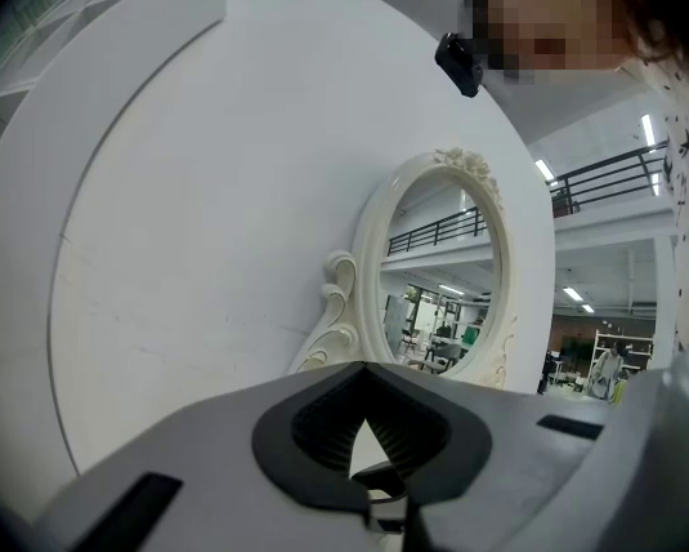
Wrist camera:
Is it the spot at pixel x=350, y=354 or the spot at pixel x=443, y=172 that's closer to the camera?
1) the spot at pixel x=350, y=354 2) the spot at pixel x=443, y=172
1)

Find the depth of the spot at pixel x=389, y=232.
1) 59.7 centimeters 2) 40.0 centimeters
2)

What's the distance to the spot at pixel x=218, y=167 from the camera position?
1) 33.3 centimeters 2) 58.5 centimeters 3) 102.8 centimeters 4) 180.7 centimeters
1)

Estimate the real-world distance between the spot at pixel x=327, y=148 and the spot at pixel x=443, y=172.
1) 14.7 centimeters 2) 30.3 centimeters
2)

